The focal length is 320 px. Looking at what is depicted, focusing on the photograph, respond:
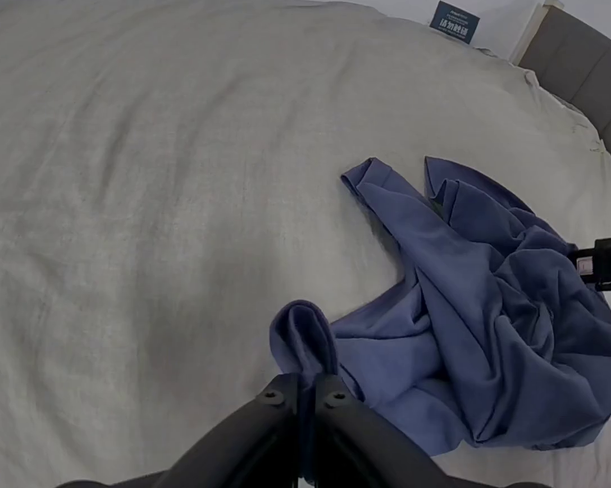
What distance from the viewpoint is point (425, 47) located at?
632 mm

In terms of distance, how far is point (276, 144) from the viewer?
292 millimetres

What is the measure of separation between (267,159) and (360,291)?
5.61 inches

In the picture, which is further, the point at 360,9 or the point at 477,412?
the point at 360,9

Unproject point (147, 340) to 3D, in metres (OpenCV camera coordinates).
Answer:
(-0.095, 0.058, 0.171)

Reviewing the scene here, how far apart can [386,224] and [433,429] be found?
6.29 inches

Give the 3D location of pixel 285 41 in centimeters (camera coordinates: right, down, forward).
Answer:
(-3.3, -33.5, 45.6)

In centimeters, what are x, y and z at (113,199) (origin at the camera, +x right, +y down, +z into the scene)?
(-15.0, -3.4, 21.8)

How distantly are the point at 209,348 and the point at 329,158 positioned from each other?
20.3cm

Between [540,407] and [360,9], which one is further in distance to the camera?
[360,9]

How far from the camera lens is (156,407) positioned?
0.152m

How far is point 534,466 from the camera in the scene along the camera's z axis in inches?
6.55

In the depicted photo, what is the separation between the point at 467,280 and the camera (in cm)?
20.8

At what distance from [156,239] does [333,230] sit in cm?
13.4

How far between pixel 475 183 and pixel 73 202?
1.286ft

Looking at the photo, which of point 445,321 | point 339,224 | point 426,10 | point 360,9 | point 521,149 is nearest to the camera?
point 445,321

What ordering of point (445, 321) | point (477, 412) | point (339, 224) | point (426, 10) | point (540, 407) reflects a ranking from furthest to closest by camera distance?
point (426, 10), point (339, 224), point (445, 321), point (477, 412), point (540, 407)

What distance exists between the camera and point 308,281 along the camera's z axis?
0.221 meters

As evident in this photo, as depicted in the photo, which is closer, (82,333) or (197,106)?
(82,333)

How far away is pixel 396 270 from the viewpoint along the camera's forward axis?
0.243 meters

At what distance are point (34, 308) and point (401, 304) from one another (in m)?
0.250

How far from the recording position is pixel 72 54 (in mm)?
332

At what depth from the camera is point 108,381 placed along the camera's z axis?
5.95 inches
